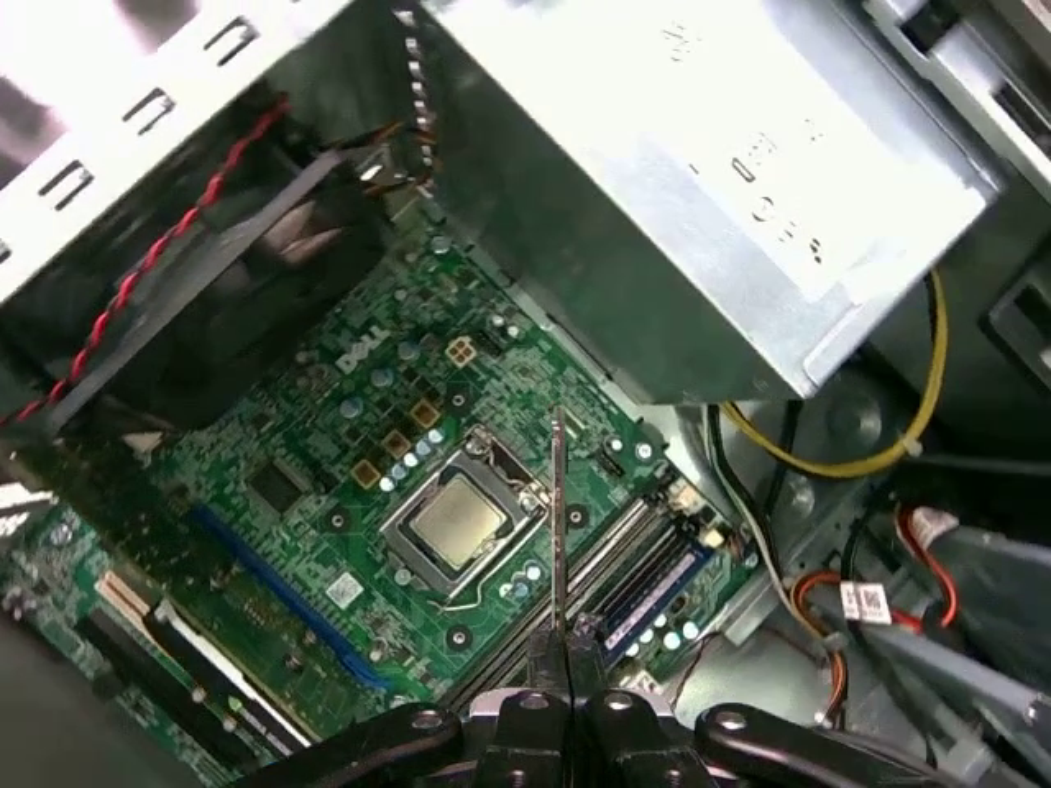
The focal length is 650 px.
width (the CPU socket)	1.8 inches
the CPU socket camera distance	11.3 inches
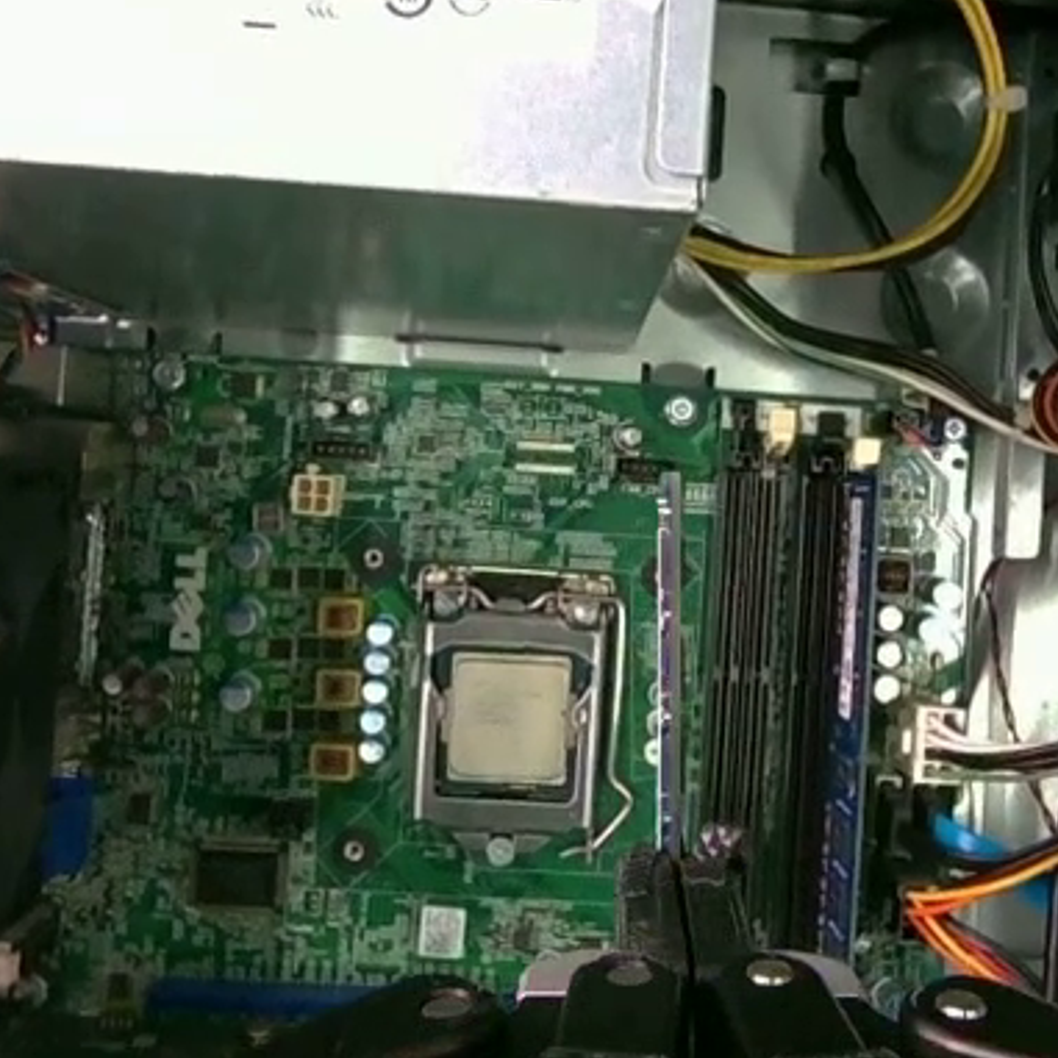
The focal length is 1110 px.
the motherboard at <442, 640> camera distance	11.0 inches
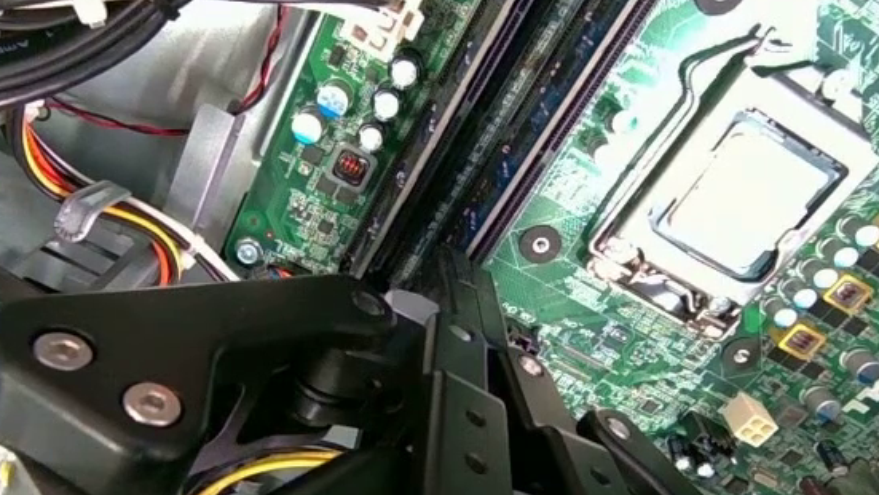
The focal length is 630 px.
the green motherboard at <844, 7> camera distance	5.8 inches
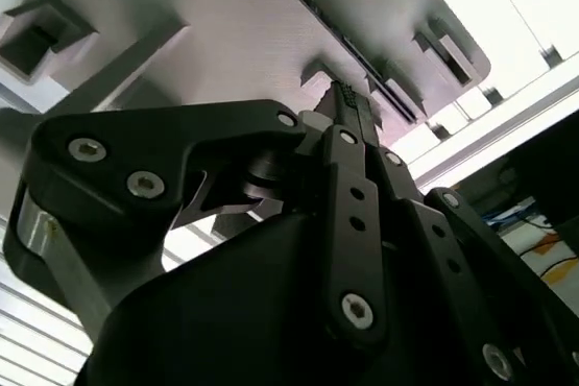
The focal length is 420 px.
the grey holder at <40, 37> camera distance	9.1 inches
